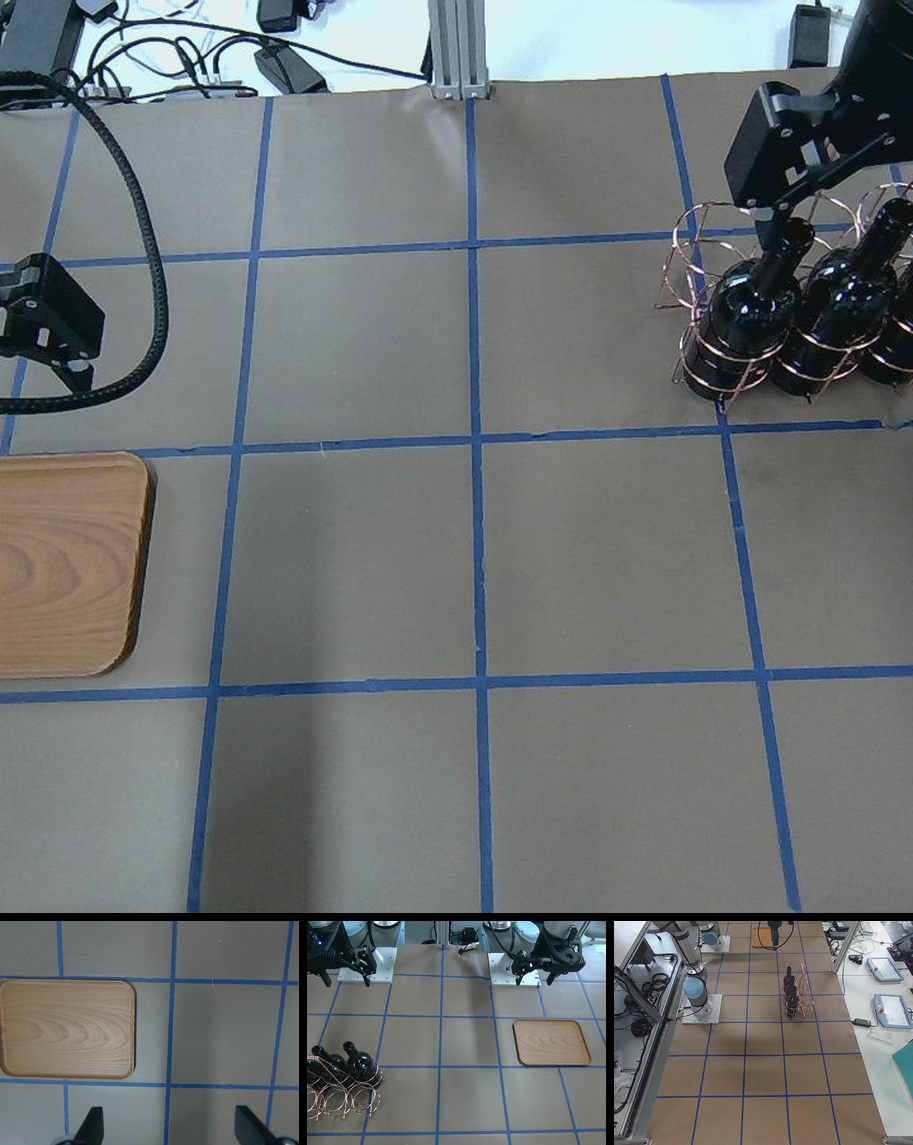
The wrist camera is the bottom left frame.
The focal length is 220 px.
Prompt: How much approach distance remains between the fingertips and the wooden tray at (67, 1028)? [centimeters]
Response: 33.2 cm

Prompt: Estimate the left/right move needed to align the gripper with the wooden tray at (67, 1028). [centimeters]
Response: left by 19.9 cm

